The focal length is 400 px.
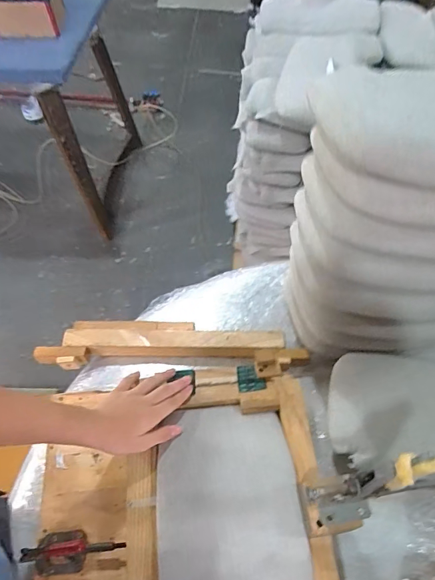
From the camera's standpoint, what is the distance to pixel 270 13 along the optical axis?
170.3 cm

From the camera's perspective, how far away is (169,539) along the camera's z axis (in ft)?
1.602

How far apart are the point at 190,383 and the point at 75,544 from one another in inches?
11.11

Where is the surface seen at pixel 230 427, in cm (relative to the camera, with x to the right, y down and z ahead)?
(2.1, 22.1, 60.0)

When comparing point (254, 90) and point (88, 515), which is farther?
point (254, 90)

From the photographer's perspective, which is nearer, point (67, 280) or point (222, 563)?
point (222, 563)

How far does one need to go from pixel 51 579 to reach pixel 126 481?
0.527 feet

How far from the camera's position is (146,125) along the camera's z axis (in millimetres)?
2651

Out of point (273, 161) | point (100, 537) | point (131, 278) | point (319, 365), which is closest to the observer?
point (100, 537)

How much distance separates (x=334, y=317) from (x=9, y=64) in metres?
1.672

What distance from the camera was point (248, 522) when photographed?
496 mm

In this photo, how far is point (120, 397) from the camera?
57.9 cm

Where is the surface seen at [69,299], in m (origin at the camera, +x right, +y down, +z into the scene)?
(-0.670, 0.064, 1.889)

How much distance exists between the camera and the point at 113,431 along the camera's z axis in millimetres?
529

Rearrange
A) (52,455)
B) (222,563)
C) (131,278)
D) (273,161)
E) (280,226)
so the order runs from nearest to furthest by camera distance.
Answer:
(222,563)
(52,455)
(273,161)
(280,226)
(131,278)

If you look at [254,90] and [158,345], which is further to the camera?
[254,90]

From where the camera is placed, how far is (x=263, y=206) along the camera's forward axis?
4.670 feet

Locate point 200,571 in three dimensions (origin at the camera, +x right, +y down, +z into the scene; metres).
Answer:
(-0.023, 0.367, 0.461)

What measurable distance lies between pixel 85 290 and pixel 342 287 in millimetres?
1547

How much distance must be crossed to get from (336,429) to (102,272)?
159.2 centimetres

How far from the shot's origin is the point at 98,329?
2.510ft

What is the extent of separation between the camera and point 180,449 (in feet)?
1.873

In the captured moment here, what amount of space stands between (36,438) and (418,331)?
0.585m
